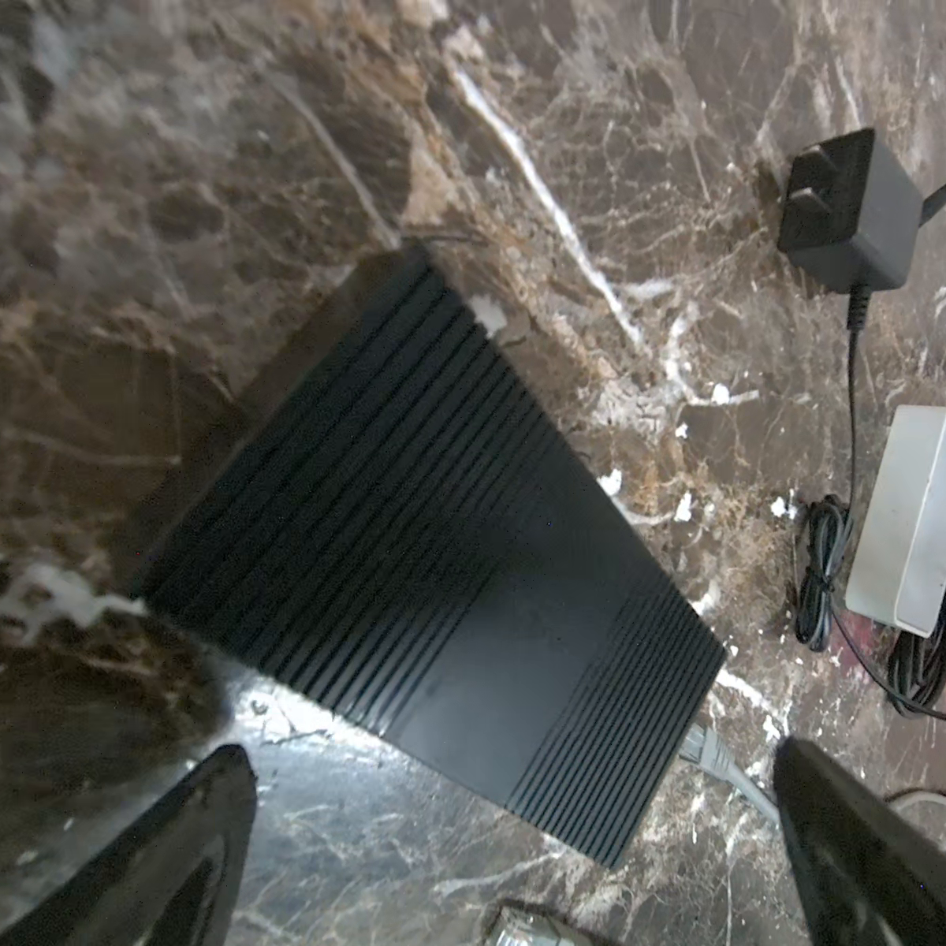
### If the gripper must move toward the black adapter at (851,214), should it shift left or right in the camera image?
right

### Laying a cloth over one half of the frame, right or left, which half leaves the black adapter covered?
right

